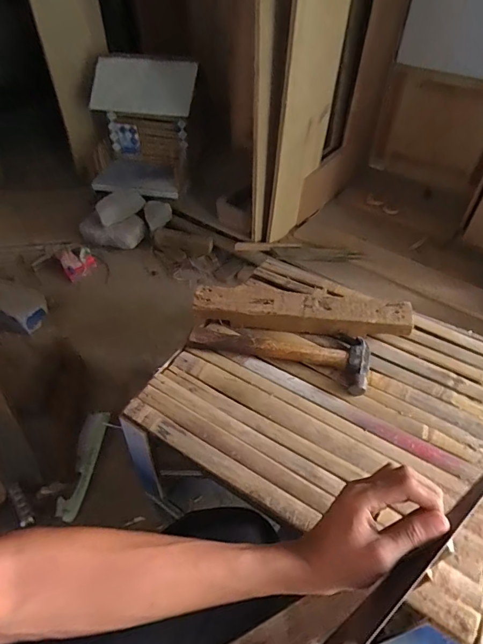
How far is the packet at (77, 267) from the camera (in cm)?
126.6
